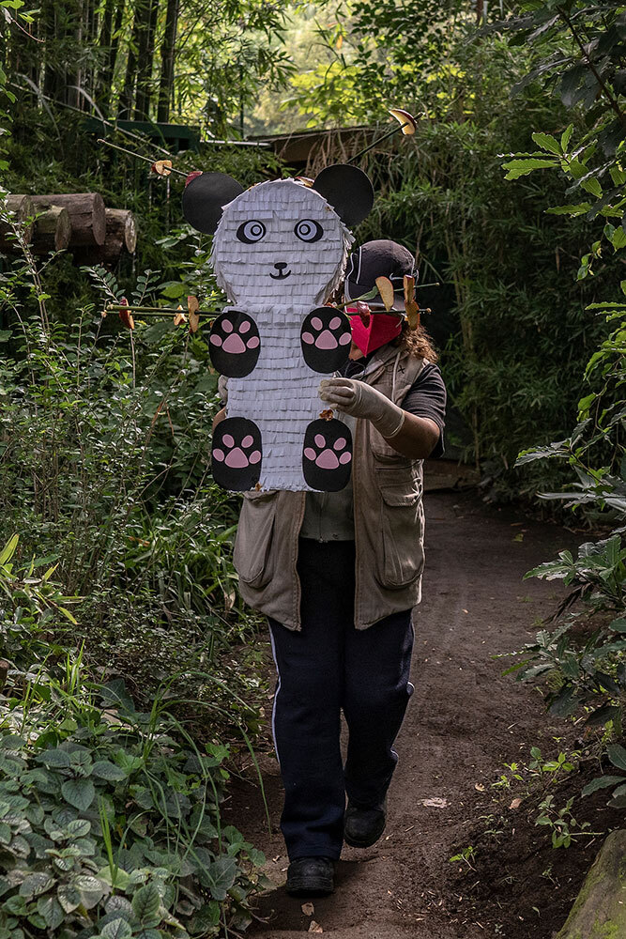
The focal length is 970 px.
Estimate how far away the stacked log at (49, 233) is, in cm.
362.3
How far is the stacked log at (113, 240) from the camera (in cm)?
396.3
